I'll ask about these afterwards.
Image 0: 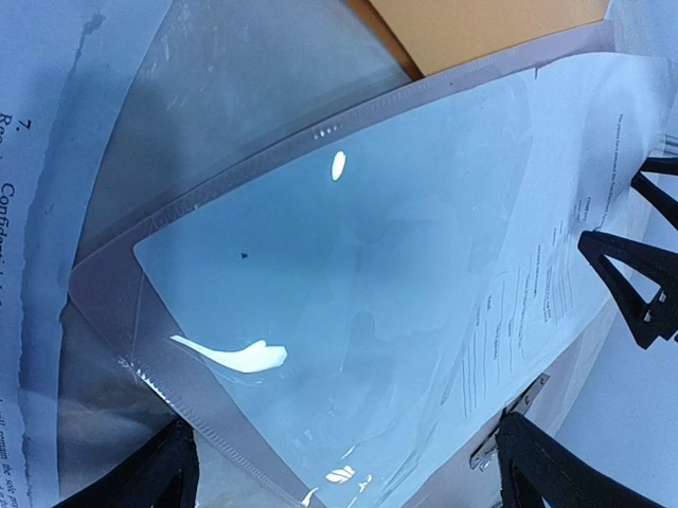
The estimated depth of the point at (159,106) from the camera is 6.6 cm.
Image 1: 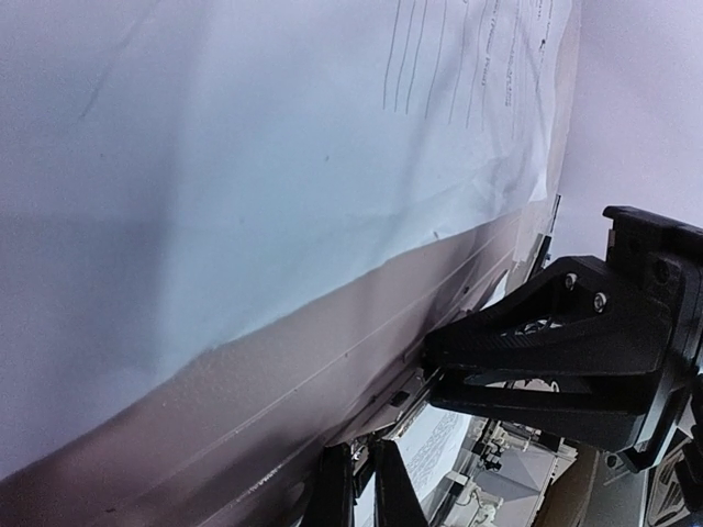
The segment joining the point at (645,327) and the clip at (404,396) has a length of 9.3 cm.
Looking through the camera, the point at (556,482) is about 268.3 cm away.
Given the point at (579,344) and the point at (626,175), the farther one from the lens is the point at (626,175).
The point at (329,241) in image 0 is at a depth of 10.2 cm.
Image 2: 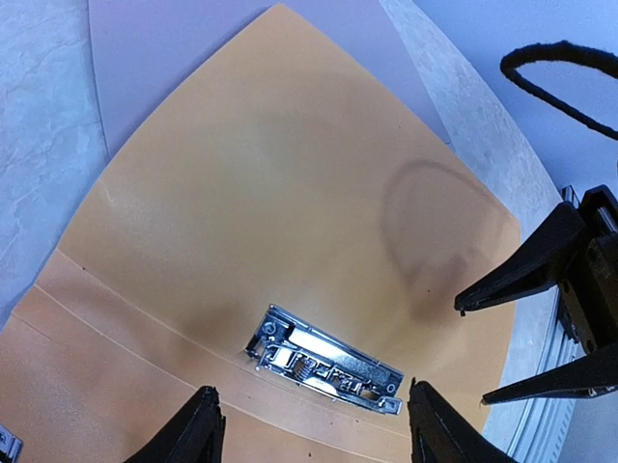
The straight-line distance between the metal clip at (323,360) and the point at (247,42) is 22.4 cm.
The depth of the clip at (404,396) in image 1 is 13.8 cm.
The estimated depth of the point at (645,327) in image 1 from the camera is 10.9 cm.
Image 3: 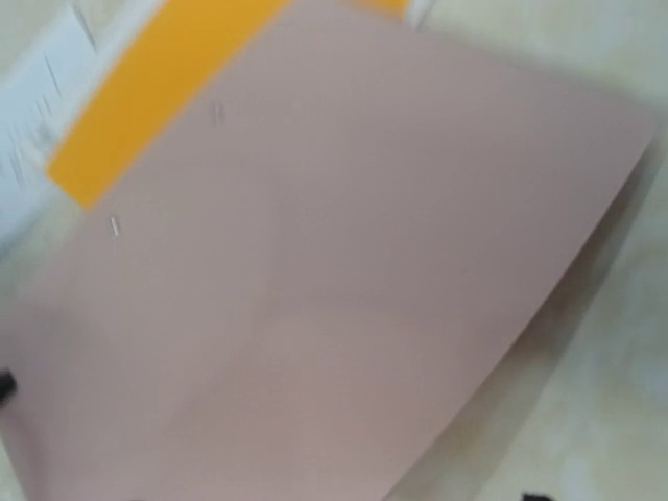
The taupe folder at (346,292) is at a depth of 24.0 cm.
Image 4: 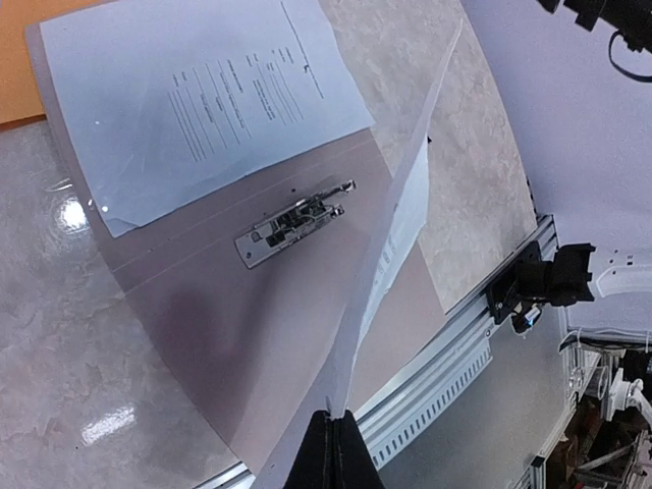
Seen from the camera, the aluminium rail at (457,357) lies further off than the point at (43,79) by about 25.9 cm.
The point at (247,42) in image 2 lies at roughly 22.6 cm from the camera.
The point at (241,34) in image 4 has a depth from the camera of 31.3 cm.
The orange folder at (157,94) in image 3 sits 38.0 cm from the camera.
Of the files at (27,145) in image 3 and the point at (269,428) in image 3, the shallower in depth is the point at (269,428) in image 3.
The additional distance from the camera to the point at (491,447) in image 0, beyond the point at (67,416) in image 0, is 18.7 cm.
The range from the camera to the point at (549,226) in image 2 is 14.1 cm.
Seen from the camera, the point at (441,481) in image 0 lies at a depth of 22.8 cm.
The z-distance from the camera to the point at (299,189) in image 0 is 9.1 cm.
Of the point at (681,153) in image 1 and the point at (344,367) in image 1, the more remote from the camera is the point at (681,153) in image 1.
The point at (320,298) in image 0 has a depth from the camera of 10.6 cm.
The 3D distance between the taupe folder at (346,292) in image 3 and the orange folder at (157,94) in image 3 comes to 23.8 cm.
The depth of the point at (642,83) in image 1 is 47.4 cm.
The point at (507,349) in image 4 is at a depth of 54.4 cm.
